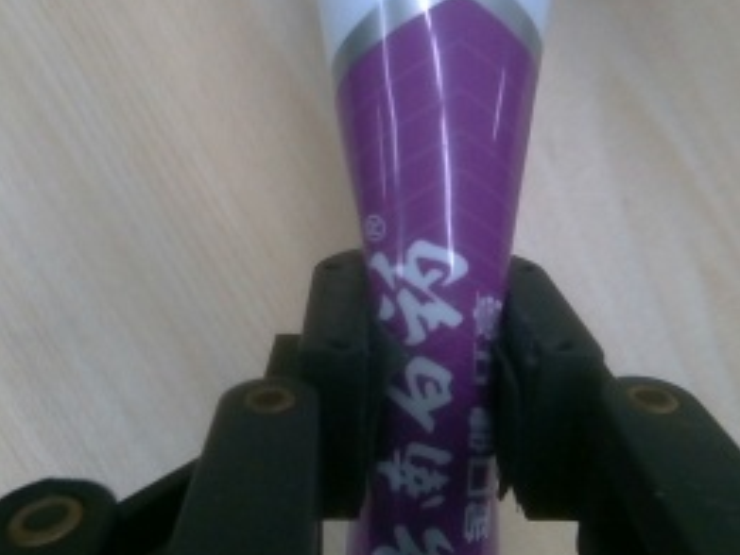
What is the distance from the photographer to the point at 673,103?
15.1 centimetres

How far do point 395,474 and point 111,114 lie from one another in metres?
0.112

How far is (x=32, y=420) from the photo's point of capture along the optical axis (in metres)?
0.153

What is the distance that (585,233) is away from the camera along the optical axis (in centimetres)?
15.4

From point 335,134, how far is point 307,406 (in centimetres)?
9.4

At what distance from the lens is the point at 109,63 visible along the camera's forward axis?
145 millimetres

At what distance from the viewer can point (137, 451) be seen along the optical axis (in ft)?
0.508

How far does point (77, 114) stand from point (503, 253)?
11.4 centimetres

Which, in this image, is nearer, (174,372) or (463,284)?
(463,284)

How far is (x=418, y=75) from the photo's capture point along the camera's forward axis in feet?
0.245

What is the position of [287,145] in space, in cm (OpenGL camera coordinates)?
(-2.0, 3.2, -14.9)

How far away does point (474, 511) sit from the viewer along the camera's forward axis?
0.281 ft

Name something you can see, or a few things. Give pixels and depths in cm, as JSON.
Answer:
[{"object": "tube", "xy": [440, 131], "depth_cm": 7.6}]

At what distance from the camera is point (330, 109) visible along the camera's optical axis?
14.8 cm

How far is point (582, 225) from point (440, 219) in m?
0.088

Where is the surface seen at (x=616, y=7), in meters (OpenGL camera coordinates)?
(0.060, 0.066, -0.148)
